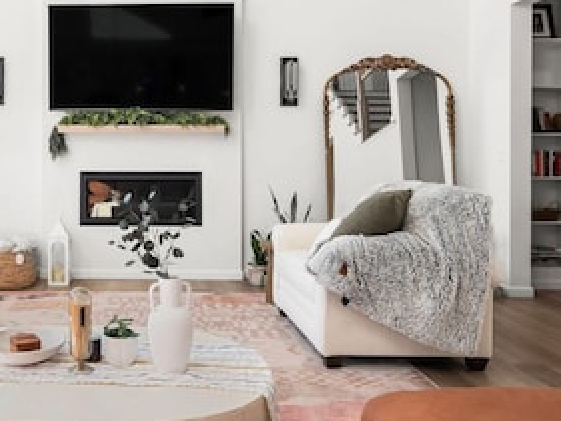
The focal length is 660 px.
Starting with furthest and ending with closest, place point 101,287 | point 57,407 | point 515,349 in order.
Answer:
1. point 101,287
2. point 515,349
3. point 57,407

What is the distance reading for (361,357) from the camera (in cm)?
356

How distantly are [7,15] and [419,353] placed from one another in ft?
13.2

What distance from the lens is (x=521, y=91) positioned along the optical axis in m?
5.27

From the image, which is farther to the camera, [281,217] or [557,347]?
[281,217]

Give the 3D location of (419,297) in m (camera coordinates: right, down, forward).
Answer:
(0.62, 0.40, 3.32)

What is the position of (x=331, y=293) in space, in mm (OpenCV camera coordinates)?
(223, 391, 3325)

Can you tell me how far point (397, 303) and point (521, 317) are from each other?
5.54 feet

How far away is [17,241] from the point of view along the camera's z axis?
16.4 ft

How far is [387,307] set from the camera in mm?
3290

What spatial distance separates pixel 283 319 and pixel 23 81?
113 inches

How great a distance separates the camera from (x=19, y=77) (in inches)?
200

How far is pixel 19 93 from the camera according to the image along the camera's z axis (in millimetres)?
5098

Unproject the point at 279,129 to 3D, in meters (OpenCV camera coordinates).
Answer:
(-0.03, -0.68, 5.52)

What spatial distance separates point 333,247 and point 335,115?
98.3 inches

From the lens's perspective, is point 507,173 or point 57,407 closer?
point 57,407

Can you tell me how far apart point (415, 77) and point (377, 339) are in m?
2.93

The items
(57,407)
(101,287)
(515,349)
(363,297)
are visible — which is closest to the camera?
(57,407)

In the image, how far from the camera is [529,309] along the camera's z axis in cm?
492

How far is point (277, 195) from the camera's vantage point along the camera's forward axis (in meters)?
5.55

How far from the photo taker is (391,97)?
563 cm

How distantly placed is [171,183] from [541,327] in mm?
2711
